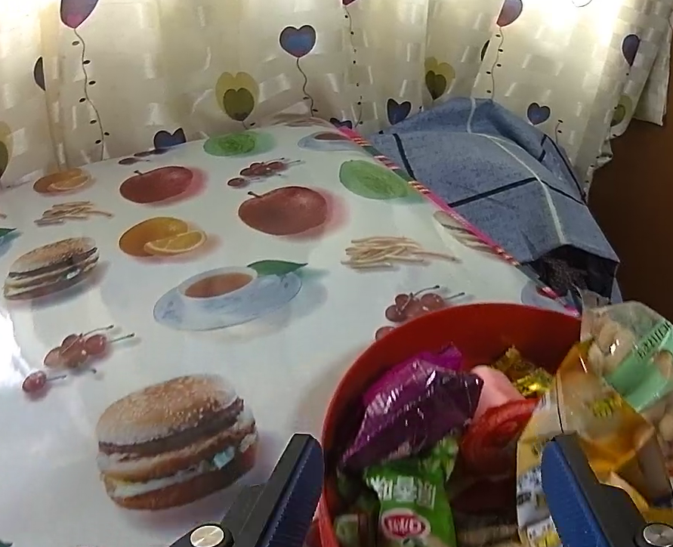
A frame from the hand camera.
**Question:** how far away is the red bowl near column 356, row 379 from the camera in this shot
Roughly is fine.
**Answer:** Approximately 0.21 m

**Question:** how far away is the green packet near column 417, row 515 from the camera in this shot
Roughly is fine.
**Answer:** Approximately 0.15 m

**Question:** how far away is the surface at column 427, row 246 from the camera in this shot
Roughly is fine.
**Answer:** Approximately 0.39 m

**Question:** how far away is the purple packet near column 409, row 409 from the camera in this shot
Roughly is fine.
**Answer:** Approximately 0.17 m

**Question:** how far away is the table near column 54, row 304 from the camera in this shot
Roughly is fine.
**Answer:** Approximately 0.31 m

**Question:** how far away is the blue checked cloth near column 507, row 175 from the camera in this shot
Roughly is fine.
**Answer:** Approximately 0.61 m

